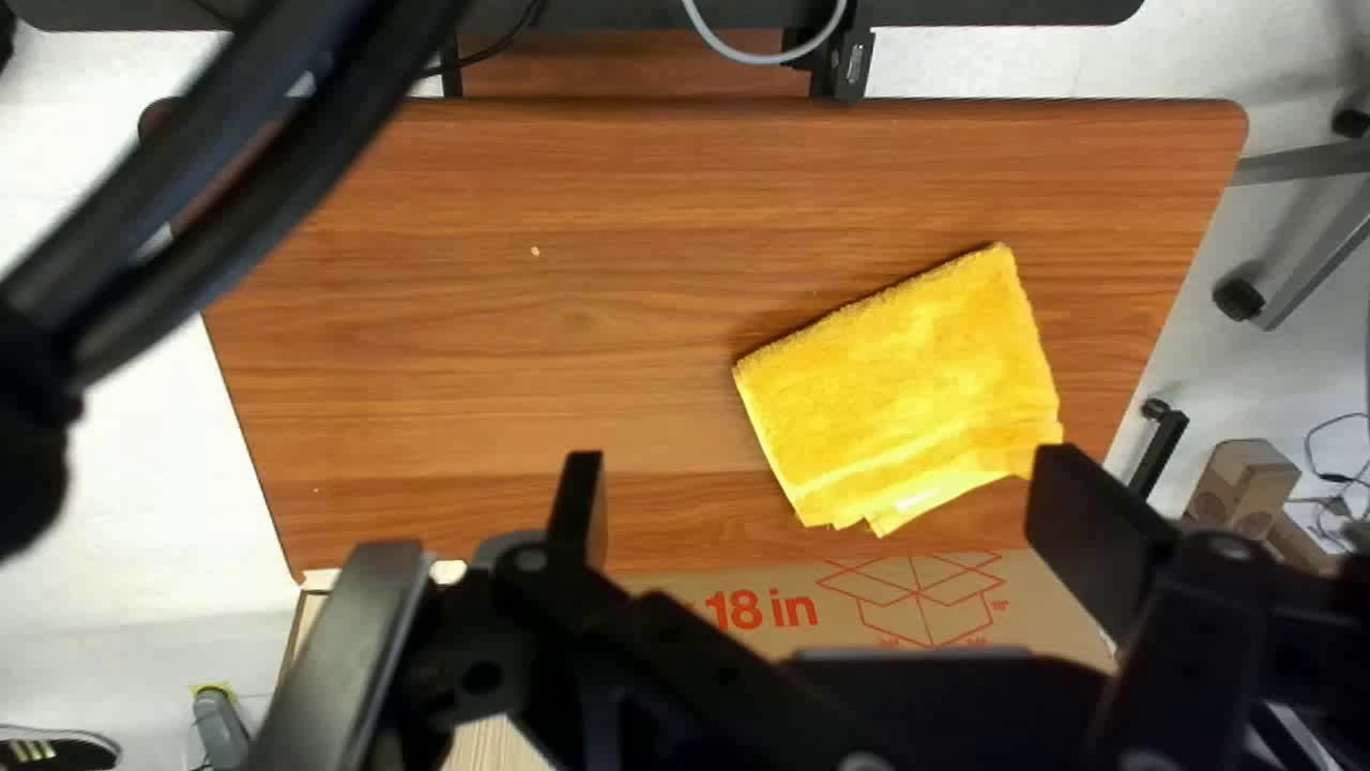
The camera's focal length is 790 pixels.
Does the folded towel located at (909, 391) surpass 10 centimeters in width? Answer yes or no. yes
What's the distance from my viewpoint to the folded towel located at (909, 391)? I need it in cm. approximately 50.7 centimeters
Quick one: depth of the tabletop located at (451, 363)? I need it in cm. approximately 48.7 centimeters
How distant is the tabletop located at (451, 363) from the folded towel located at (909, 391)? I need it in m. approximately 0.291 meters
